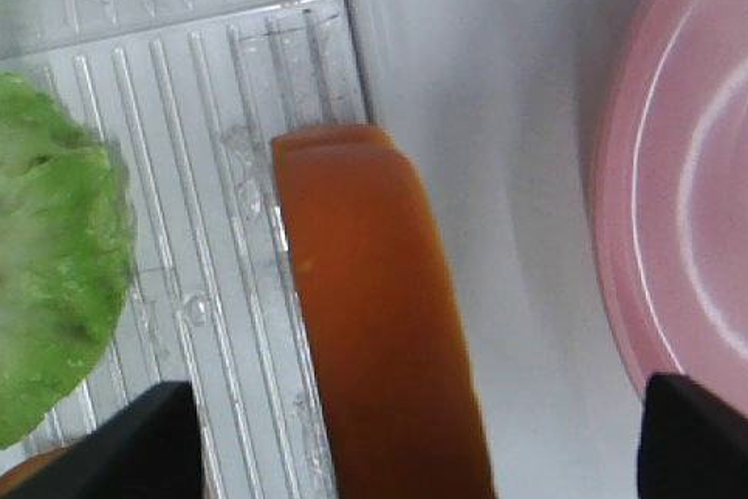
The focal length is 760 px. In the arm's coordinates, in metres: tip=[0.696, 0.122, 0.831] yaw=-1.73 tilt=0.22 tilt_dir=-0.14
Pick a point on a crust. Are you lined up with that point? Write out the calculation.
Crust: at (389, 358)
Where the gripper would land: (416, 432)
Offset right in the image ≈ -0.004 m
Offset up in the image ≈ 0.022 m
Image right, in the arm's axes = (cos(yaw), sin(yaw)) = (cos(-1.73), sin(-1.73)) = (-0.159, -0.987)
Image up, in the arm's axes = (-sin(yaw), cos(yaw)) = (0.987, -0.159)
Move = offset right · image right + offset up · image up = -0.004 · (-0.159, -0.987) + 0.022 · (0.987, -0.159) = (0.022, 0.000) m
New position = tip + move = (0.696, 0.122) + (0.022, 0.000) = (0.718, 0.122) m
Distance to move = √(0.022² + 0.000²) = 0.022 m
Lined up (within 0.02 m)? 0.022 ≥ 0.02, so no
